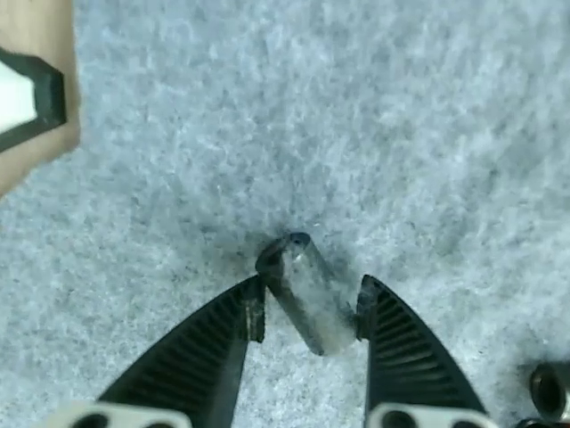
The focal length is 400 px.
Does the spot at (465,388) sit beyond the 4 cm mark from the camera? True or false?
True
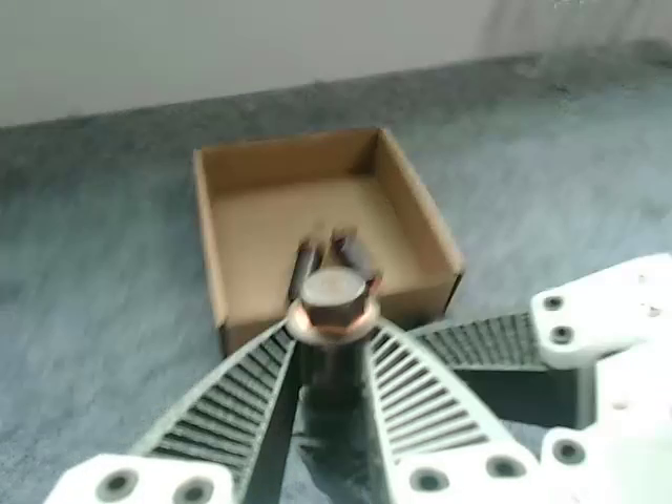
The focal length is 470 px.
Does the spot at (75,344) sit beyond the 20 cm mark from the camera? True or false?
True
